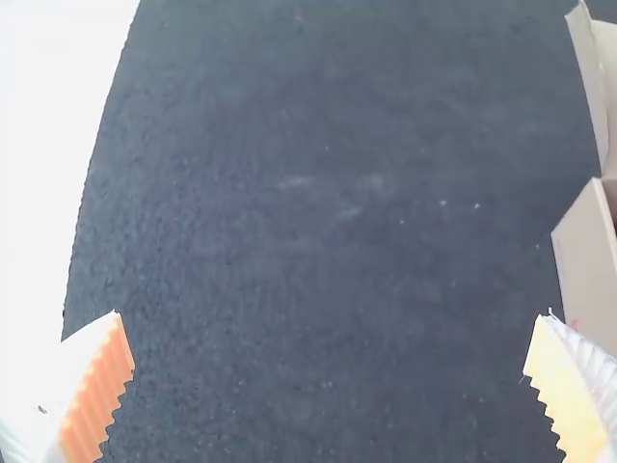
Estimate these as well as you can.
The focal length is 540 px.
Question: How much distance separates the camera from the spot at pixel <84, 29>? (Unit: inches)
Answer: 20 in

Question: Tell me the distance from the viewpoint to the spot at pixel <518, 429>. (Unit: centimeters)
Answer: 32 cm

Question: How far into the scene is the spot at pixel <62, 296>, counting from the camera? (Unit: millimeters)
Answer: 374 mm

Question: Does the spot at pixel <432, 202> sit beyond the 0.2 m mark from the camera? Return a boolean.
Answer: True

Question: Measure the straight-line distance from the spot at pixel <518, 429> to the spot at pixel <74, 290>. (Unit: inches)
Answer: 13 in

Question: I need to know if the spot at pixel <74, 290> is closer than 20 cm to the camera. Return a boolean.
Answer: False

